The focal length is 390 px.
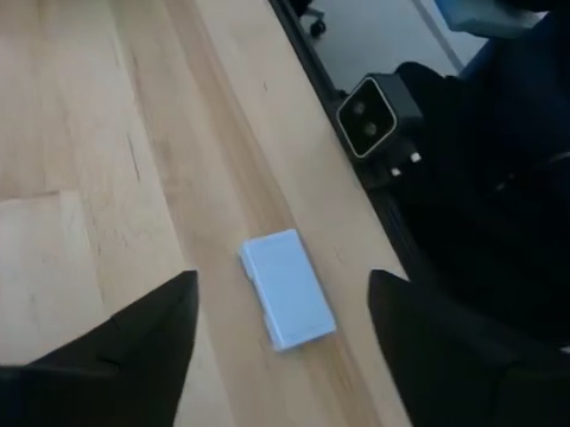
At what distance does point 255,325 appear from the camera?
0.208 meters

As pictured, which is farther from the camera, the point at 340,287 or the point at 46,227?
the point at 340,287

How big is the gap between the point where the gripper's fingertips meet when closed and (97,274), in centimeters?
12.4

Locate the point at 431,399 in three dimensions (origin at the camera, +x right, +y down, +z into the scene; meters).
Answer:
(0.029, 0.038, 0.080)

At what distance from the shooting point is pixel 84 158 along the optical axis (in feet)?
0.690

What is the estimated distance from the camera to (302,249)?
22.0 cm

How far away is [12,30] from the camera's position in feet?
0.748

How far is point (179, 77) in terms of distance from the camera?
10.25 inches

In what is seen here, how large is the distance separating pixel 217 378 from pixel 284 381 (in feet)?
0.118

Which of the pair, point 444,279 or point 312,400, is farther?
point 444,279

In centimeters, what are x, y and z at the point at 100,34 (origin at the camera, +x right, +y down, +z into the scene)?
(-12.6, -12.2, 25.2)

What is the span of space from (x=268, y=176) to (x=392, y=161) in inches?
3.40

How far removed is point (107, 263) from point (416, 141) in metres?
0.208

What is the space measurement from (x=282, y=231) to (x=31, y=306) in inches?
5.22

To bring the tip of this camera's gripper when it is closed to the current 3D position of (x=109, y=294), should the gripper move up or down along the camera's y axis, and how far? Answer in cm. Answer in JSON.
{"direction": "down", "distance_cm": 2.1}

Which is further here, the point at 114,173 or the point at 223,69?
the point at 223,69

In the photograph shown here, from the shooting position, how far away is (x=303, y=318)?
0.667 feet

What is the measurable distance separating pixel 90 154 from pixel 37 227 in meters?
0.051

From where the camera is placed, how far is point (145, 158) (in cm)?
22.5

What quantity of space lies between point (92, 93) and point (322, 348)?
0.679 ft

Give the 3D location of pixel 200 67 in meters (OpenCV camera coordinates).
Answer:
(-0.061, -0.105, 0.271)

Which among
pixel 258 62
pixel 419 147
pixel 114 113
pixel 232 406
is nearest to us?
pixel 232 406

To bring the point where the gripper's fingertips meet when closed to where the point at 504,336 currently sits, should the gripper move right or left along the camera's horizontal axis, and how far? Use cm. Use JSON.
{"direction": "right", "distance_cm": 3.8}

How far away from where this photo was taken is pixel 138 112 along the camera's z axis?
0.236m

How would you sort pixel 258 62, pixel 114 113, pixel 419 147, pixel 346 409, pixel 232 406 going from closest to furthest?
1. pixel 232 406
2. pixel 346 409
3. pixel 114 113
4. pixel 419 147
5. pixel 258 62

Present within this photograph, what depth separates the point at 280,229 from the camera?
0.787ft

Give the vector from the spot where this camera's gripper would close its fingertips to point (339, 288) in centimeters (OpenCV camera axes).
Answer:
(3.2, 2.6, 12.8)
